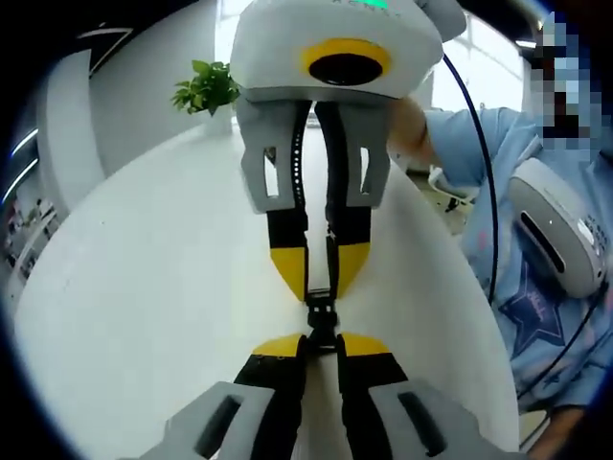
- If you stretched a string from the white table at x=144, y=287 straight to the black buckle at x=322, y=322, how long would it be in centimeters?
- 18 centimetres.
- What depth does the camera see the spot at x=474, y=243 at in centimeters?
- 21 centimetres.
- Is the black buckle at x=322, y=322 at a shallower depth than the spot at x=253, y=108? (yes/no)
- No.
- I need the actual distance from the spot at x=316, y=214 to the spot at x=379, y=264, not the on-screen one. Give it in centimeters.
- 10 centimetres.
- Distance from the spot at x=411, y=234 to the spot at x=253, y=108 in centimeters?
- 19 centimetres.
- I'd like to know the distance between the spot at x=321, y=415 and the spot at x=474, y=243. Give it in centimeters.
- 26 centimetres.
- Camera distance of the spot at x=314, y=138 in centimeters?
- 51 centimetres.
- Report the depth value at the white table at x=144, y=287. Give it in centimeters.
- 14 centimetres.
